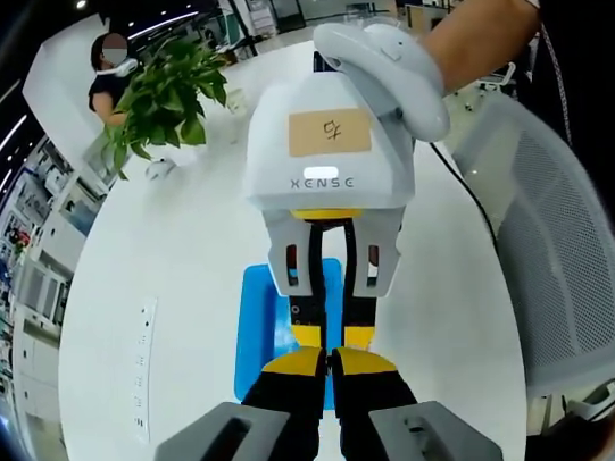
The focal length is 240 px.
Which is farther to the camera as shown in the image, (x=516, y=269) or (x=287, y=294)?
(x=516, y=269)

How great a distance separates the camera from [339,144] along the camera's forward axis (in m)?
0.07

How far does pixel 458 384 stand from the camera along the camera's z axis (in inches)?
7.55

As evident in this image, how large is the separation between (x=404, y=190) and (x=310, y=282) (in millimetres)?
91

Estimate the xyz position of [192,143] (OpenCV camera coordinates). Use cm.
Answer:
(-27.6, -20.6, 49.9)

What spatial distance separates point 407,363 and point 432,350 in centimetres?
3.4

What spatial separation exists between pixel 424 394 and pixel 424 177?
33.1 centimetres

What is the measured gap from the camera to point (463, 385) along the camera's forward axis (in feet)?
0.62

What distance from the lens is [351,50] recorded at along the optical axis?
0.07m

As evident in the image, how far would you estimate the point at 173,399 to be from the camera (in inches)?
10.38

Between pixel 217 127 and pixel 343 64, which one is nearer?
pixel 343 64

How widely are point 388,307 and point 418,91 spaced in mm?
259

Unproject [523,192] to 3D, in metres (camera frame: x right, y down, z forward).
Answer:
(0.327, -0.063, 0.253)

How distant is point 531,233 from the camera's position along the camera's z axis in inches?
9.25

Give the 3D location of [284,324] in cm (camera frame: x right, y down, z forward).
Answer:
(-3.1, 12.1, 29.4)

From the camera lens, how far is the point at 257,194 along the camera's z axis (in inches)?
3.06

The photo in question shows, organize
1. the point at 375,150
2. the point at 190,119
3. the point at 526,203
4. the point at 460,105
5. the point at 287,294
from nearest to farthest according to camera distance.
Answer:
the point at 375,150
the point at 287,294
the point at 526,203
the point at 190,119
the point at 460,105

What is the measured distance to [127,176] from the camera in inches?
30.18

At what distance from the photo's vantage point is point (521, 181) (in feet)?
0.83

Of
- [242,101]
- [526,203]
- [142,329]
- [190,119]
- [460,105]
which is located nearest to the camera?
[526,203]

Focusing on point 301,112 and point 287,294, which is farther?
point 287,294

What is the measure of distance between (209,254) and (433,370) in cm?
38.5

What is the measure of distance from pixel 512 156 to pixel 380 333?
1.115ft
